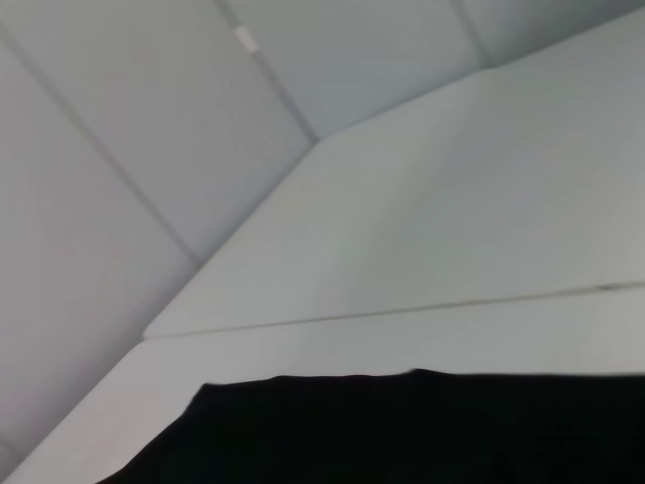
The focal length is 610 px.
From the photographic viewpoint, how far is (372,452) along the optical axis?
0.42 m

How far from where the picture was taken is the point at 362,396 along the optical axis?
487 millimetres

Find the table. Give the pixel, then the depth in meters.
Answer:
(455, 202), 0.687 meters

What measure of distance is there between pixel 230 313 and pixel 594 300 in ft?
1.60

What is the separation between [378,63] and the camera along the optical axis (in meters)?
1.11

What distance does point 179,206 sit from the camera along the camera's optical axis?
1.05 metres

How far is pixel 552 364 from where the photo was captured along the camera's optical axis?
40.7 cm

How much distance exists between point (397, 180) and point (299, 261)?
0.18 m

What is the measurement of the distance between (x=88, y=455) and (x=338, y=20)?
2.629ft

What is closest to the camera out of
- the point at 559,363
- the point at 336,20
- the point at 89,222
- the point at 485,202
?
the point at 559,363

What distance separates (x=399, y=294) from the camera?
59.2 centimetres

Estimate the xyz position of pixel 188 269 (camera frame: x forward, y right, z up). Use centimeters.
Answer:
(105.3, -24.0, -4.4)

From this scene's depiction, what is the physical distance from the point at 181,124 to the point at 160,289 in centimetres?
29.2

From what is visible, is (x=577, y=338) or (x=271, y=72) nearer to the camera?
(x=577, y=338)

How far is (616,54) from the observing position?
766mm

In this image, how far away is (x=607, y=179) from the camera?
550mm

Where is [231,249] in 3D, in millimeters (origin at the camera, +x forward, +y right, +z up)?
(1028, -164, -9)

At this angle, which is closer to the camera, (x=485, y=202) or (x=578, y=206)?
(x=578, y=206)
